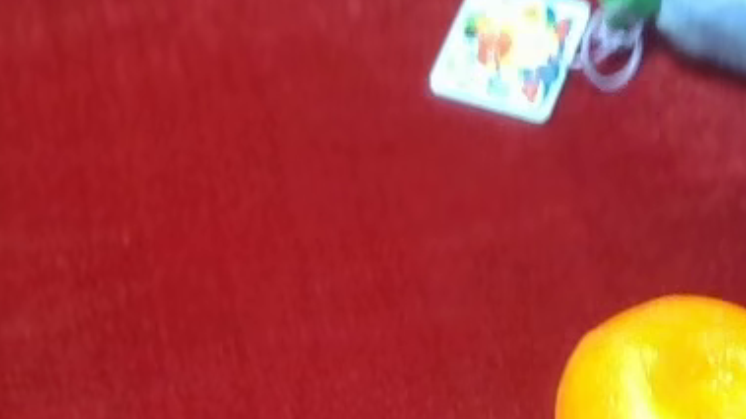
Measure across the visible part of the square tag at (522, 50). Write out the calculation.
Actual size ≈ 5.0 cm
Endpoints: (450, 28), (572, 66)
Size in pixels = √((572 − 450)² + (66 − 28)²) = 128 px
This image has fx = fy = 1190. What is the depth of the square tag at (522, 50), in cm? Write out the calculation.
Depth = focal length × actual size ÷ size in pixels = 1190 × 5.0 ÷ 128 = 46.5 cm
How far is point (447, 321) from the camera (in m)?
0.41
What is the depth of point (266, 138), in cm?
45.1
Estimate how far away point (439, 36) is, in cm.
47.3
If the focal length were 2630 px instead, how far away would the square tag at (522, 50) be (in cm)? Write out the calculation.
Depth = focal length × actual size ÷ size in pixels = 2630 × 5.0 ÷ 128 = 102.7 cm
